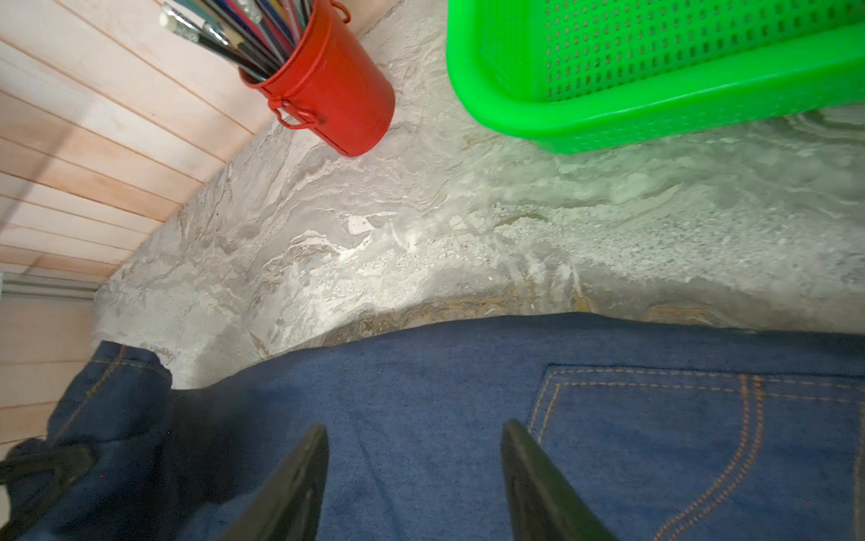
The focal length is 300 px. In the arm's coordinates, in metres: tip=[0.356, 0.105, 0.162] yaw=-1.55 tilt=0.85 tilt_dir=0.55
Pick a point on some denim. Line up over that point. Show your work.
Denim: at (698, 429)
Going straight down, the gripper lands at: (509, 391)
Error right in the image ≈ 0.093 m
Error up in the image ≈ -0.010 m
Image right, in the arm's axes = (cos(yaw), sin(yaw)) = (cos(-1.55), sin(-1.55)) = (0.021, -1.000)
Image up, in the arm's axes = (-sin(yaw), cos(yaw)) = (1.000, 0.021)
Move = error right × image right + error up × image up = 0.093 × (0.021, -1.000) + (-0.010) × (1.000, 0.021) = (-0.008, -0.093) m
Goal = tip + move = (0.356, 0.105) + (-0.008, -0.093) = (0.348, 0.012) m
Distance to move = √((-0.008)² + (-0.093)²) = 0.093 m
Lined up already (within 0.02 m)? 0.093 ≥ 0.02, so no
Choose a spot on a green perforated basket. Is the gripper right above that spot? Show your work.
Green perforated basket: at (578, 75)
Going straight down, the gripper lands at: (509, 391)
Error right in the image ≈ 0.064 m
Error up in the image ≈ 0.217 m
Image right, in the arm's axes = (cos(yaw), sin(yaw)) = (cos(-1.55), sin(-1.55)) = (0.021, -1.000)
Image up, in the arm's axes = (-sin(yaw), cos(yaw)) = (1.000, 0.021)
Move = error right × image right + error up × image up = 0.064 × (0.021, -1.000) + 0.217 × (1.000, 0.021) = (0.218, -0.059) m
Goal = tip + move = (0.356, 0.105) + (0.218, -0.059) = (0.574, 0.046) m
Distance to move = √(0.218² + (-0.059)²) = 0.226 m
Lined up (within 0.02 m)? 0.226 ≥ 0.02, so no
